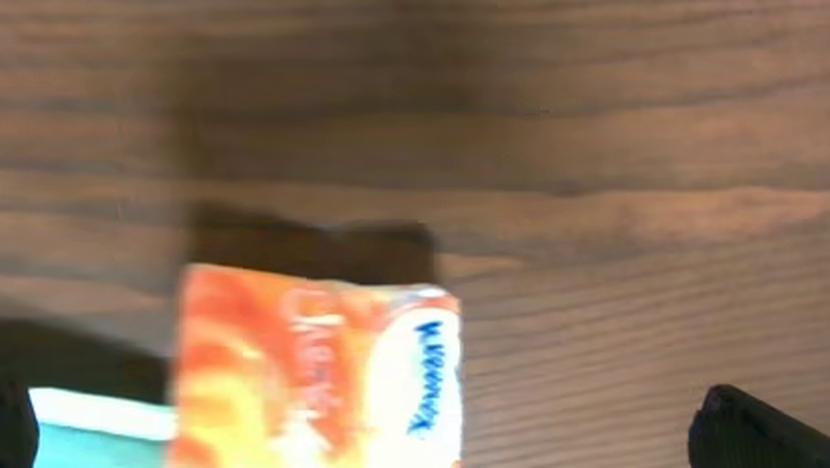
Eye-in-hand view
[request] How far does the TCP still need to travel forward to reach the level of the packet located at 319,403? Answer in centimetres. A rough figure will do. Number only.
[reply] 5
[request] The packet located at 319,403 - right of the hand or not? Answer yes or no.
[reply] no
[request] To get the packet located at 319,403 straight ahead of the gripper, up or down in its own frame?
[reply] down
